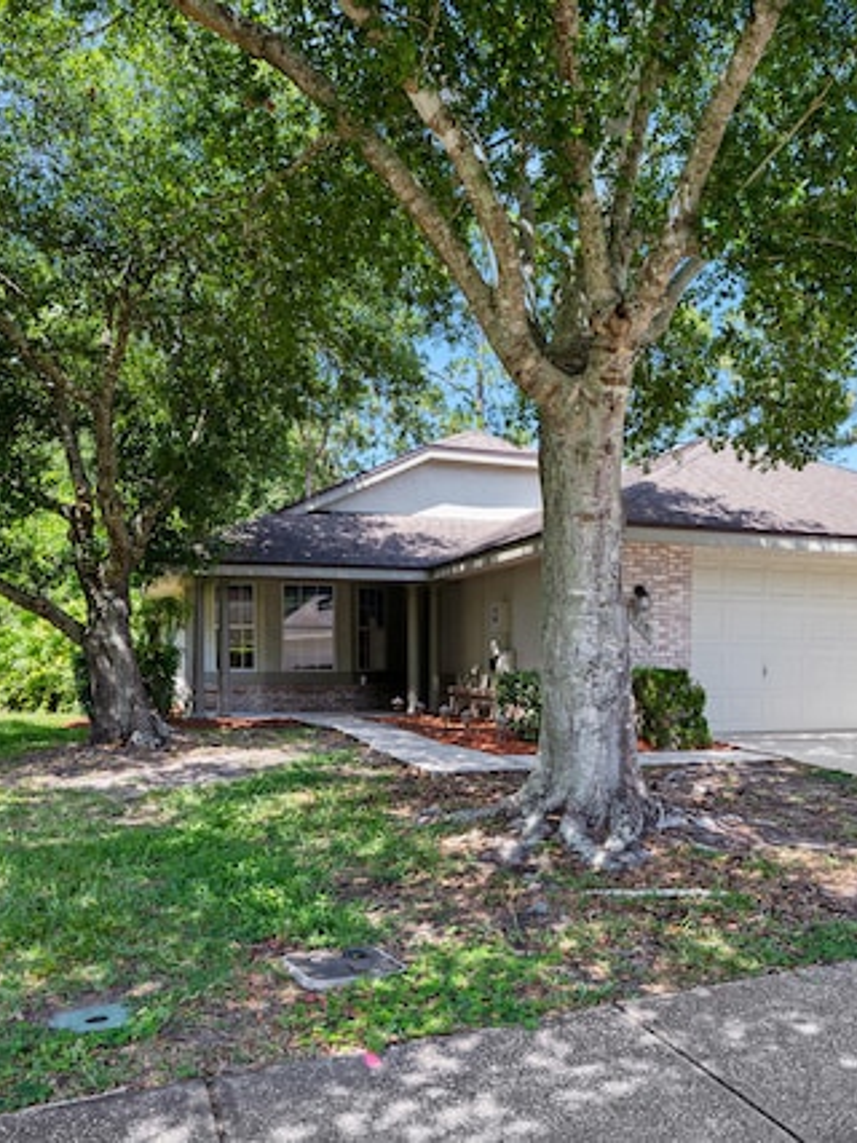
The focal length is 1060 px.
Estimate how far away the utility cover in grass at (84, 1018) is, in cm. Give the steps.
Opposite edges: (48, 1024), (130, 1013)
True size ~ 32.3 cm
Size in the image = sqrt((130 - 48)**2 + (1024 - 1013)**2) = 83 px
Depth = focal length * true size / size in the image = 1060 * 32.3 / 83 = 412.5 cm
